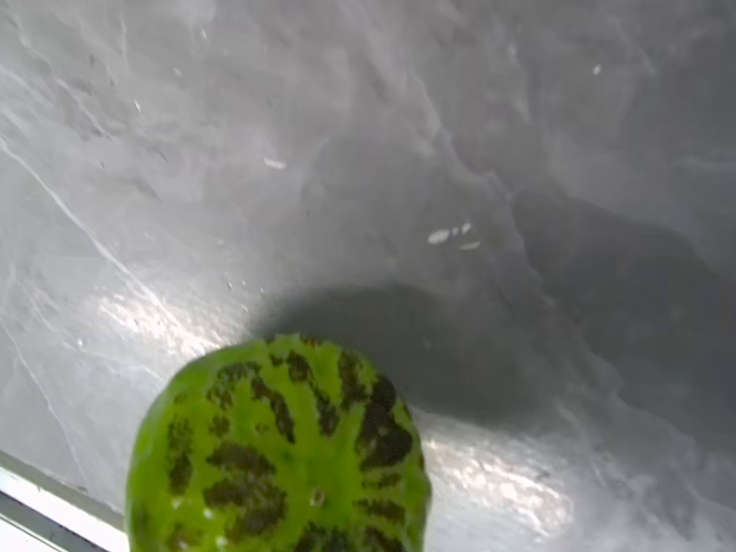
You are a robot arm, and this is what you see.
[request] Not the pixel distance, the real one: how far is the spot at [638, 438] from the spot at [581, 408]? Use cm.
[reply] 1.6cm
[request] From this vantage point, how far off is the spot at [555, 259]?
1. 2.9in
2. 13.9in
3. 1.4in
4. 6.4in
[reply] 4. 6.4in
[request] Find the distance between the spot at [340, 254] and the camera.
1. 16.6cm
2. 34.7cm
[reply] 1. 16.6cm
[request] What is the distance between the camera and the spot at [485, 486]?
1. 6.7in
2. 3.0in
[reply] 1. 6.7in
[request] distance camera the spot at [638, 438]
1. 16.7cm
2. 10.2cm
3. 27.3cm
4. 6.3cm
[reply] 1. 16.7cm
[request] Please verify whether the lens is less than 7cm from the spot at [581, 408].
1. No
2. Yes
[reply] 1. No
